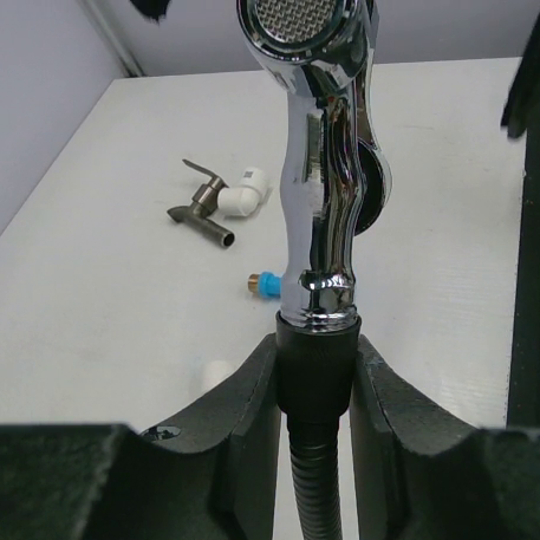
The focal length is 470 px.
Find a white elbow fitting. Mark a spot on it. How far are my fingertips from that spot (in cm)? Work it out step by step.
Where the fingertips would meet: at (316, 344), depth ≈ 14.9 cm
White elbow fitting: at (239, 200), depth ≈ 54.9 cm
Ahead = object depth - fingertip depth = 54.9 - 14.9 = 40.0 cm
Right of the fingertips ≈ -9.6 cm
Down from the fingertips ≈ -12.4 cm
Straight-line distance = √(ahead² + right² + down²) = √(40.0² + (-9.6)² + (-12.4)²) = 43.0 cm
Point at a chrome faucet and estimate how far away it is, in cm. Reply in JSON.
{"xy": [314, 46], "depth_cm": 8.5}
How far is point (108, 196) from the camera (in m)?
0.655
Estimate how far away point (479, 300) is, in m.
0.444
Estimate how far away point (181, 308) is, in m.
0.519
